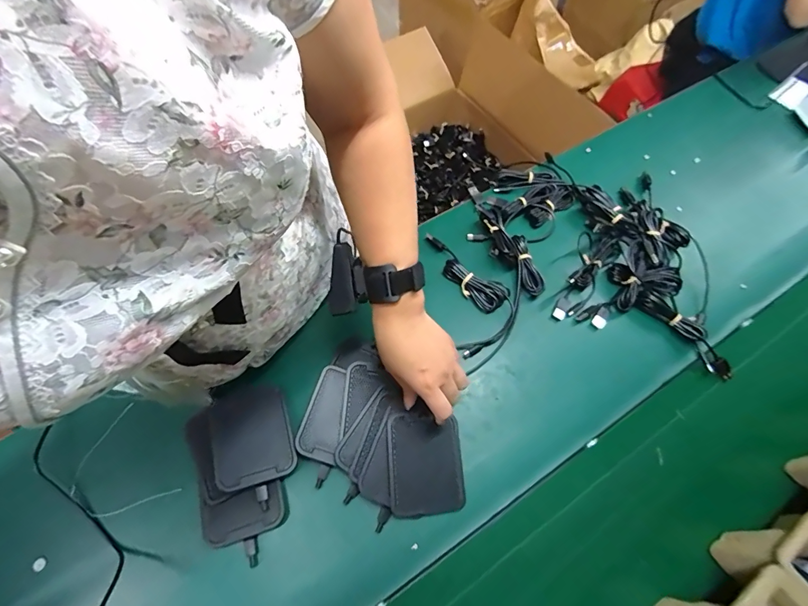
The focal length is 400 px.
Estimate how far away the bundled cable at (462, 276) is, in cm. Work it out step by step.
Edges: (425, 239), (509, 298)
Real size: about 13.6 cm
Size in the image = sqrt((509 - 425)^2 + (298 - 239)^2) = 103 px
Distance = focal length * real size / size in the image = 400 * 13.6 / 103 = 52.8 cm
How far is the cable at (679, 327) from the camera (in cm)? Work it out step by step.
Edges: (639, 294), (731, 375)
Real size: about 15.4 cm
Size in the image = sqrt((731 - 639)^2 + (375 - 294)^2) = 123 px
Distance = focal length * real size / size in the image = 400 * 15.4 / 123 = 50.1 cm
